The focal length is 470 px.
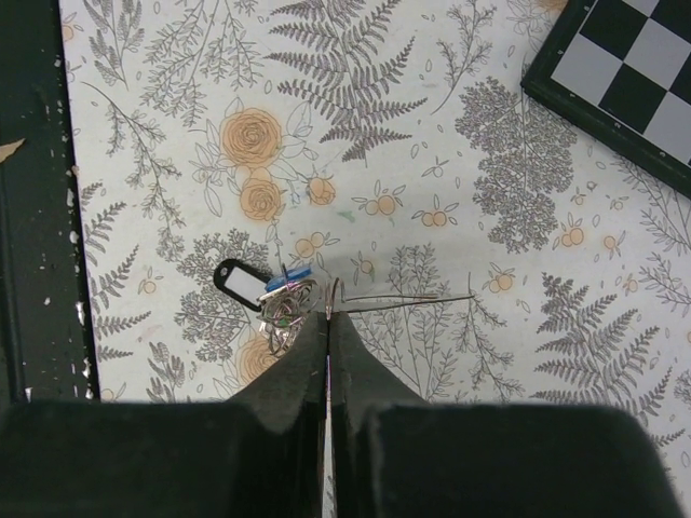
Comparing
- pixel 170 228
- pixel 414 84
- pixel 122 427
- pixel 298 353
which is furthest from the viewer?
pixel 414 84

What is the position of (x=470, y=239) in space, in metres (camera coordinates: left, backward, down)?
(-0.083, -0.315, -0.013)

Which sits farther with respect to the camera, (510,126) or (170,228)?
(510,126)

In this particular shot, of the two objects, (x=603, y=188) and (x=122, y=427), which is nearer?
(x=122, y=427)

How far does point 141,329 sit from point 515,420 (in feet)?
0.97

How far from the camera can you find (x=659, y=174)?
12.34 inches

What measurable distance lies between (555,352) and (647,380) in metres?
0.07

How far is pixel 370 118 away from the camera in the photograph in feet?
1.03

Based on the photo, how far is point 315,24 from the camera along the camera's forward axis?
12.31 inches

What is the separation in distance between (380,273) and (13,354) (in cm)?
23.7

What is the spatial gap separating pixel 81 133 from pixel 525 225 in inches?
11.73

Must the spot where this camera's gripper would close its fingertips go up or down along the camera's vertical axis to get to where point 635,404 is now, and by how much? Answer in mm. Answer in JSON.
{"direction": "down", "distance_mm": 79}

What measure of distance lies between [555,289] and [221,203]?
0.23 metres

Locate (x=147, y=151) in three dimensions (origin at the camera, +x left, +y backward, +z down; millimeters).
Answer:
(128, -298, -69)

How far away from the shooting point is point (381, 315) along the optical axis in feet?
1.01

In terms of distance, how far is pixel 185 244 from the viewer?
0.30 metres

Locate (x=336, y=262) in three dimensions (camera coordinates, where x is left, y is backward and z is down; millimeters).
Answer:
(6, -306, 3)

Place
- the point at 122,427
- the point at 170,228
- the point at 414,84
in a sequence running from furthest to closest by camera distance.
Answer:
the point at 414,84
the point at 170,228
the point at 122,427

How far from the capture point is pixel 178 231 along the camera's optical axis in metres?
0.30

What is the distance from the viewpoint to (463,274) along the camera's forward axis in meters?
0.31

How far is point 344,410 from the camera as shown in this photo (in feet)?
0.24

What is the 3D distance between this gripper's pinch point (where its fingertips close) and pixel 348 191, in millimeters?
172

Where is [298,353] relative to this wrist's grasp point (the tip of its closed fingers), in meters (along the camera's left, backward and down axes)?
(0.005, 0.044, 0.001)

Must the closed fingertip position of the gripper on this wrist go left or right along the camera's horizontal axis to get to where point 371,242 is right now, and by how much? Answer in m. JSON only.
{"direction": "right", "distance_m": 0.023}

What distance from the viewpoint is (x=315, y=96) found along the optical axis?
0.31m

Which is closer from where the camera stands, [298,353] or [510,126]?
[298,353]

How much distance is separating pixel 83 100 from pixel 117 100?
0.070ft
